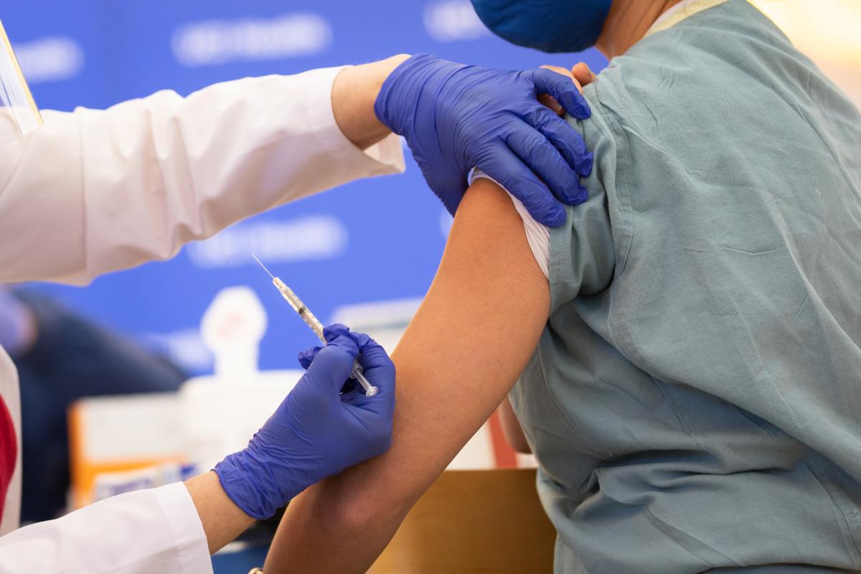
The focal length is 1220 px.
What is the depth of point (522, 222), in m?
0.849
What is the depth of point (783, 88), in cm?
87.1
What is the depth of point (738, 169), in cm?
82.5
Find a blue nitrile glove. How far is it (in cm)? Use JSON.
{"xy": [489, 130], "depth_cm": 88.4}
